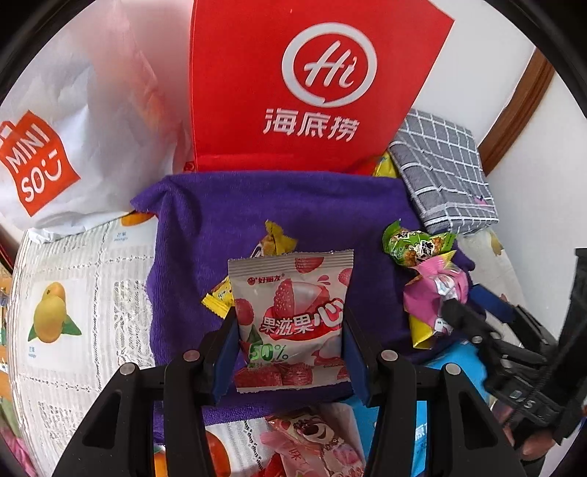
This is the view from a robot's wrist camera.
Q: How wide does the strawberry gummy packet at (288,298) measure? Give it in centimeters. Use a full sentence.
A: For the strawberry gummy packet at (288,298), the width is 4.8 cm.
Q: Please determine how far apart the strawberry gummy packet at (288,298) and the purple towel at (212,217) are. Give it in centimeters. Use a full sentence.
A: The straight-line distance between the strawberry gummy packet at (288,298) and the purple towel at (212,217) is 14.8 cm.
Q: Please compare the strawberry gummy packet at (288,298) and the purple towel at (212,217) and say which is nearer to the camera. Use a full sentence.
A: In this photo, of the strawberry gummy packet at (288,298) and the purple towel at (212,217), the one closer to the camera is the strawberry gummy packet.
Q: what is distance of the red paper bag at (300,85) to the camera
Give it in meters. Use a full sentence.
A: From where the picture was taken, the red paper bag at (300,85) is about 0.151 m away.
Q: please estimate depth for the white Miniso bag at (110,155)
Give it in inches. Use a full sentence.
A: The white Miniso bag at (110,155) lies at roughly 5.0 in from the camera.
